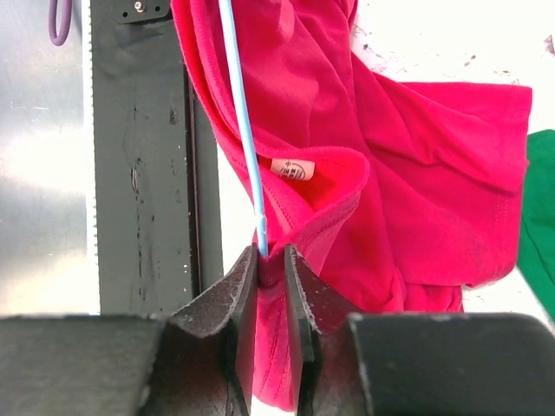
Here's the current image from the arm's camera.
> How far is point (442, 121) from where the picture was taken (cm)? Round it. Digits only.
30
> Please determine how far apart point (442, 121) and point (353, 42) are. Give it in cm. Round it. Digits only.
12
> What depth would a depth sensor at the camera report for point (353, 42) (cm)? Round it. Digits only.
35
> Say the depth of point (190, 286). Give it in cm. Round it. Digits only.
37
